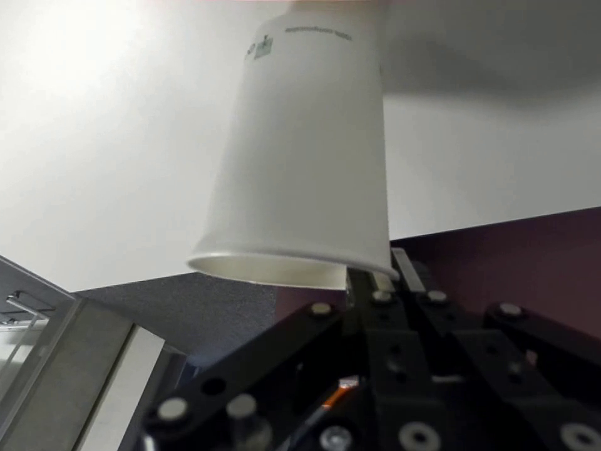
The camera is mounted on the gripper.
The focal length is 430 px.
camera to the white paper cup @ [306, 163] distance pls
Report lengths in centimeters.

Depth: 13.4cm.

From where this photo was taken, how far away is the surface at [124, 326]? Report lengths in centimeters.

The depth is 345.0cm.

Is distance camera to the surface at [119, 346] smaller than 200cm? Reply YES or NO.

NO

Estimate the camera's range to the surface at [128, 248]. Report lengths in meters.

About 0.406m.

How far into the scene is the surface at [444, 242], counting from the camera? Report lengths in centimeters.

42.7cm, roughly.

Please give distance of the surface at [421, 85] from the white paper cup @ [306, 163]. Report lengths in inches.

3.3in or so.

